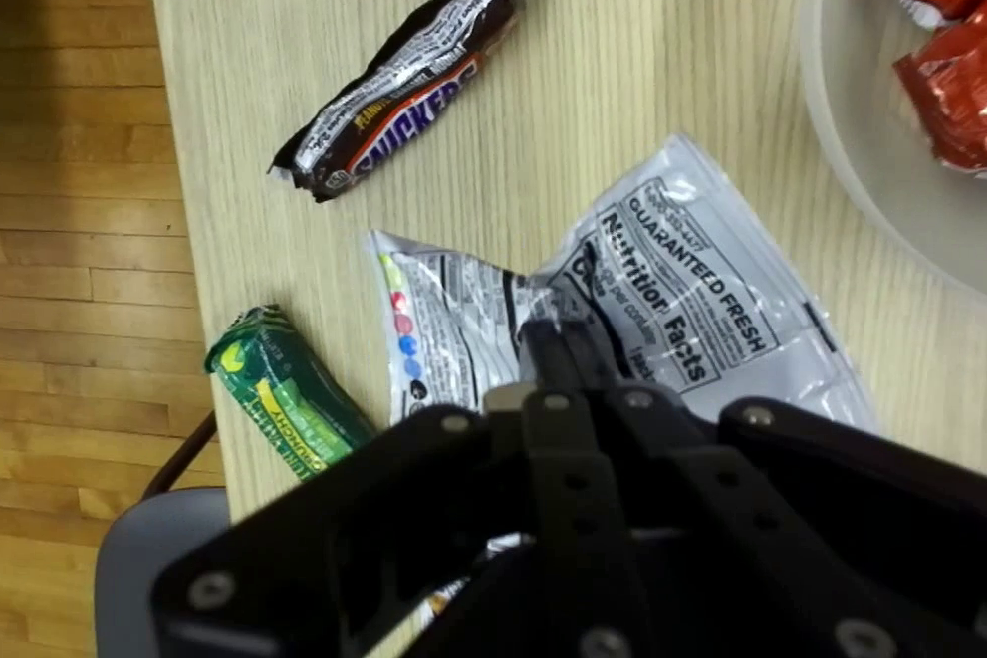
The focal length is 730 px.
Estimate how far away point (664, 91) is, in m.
0.310
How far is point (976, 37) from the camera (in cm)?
23.2
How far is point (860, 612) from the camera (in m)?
0.074
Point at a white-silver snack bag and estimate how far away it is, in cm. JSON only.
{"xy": [671, 273], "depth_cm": 16.8}
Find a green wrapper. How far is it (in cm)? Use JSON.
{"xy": [300, 407], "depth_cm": 34.8}
